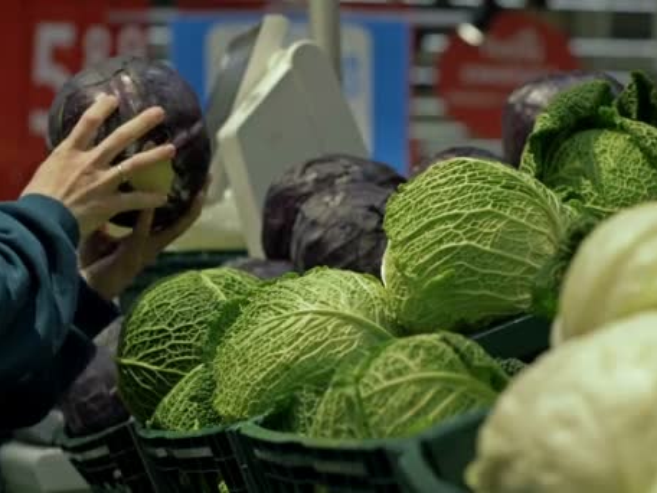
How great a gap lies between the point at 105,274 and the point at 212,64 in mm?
1992

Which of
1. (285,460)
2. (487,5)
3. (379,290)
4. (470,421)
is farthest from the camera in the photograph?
(487,5)

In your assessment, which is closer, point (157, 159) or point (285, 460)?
point (285, 460)

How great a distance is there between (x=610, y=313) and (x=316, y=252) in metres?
1.51

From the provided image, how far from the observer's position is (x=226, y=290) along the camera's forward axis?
95.8 inches

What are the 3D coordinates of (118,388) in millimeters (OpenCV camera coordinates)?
(-369, 250, 2525)

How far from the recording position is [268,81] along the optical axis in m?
3.55

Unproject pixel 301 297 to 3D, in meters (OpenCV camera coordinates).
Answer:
(-0.04, 0.07, 1.98)

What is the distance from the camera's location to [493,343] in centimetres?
189

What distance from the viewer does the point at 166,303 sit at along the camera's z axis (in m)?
2.41

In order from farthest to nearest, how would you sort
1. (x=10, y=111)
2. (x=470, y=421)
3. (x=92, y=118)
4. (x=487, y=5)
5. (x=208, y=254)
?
(x=487, y=5)
(x=10, y=111)
(x=208, y=254)
(x=92, y=118)
(x=470, y=421)

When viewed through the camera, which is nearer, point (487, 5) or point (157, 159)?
point (157, 159)

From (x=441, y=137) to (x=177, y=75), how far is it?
58.1 ft

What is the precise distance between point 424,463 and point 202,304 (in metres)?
1.11

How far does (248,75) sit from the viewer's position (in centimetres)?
374

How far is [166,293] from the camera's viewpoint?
2.43m

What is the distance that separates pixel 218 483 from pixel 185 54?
10.7ft

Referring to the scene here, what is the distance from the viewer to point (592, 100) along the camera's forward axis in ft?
7.34

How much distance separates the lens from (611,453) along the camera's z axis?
1012 millimetres

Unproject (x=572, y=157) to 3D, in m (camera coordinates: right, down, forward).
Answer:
(0.38, -0.14, 2.19)

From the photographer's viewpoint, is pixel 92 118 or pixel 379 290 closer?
pixel 379 290

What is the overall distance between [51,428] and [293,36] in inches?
50.1

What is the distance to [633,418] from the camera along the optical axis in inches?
39.8
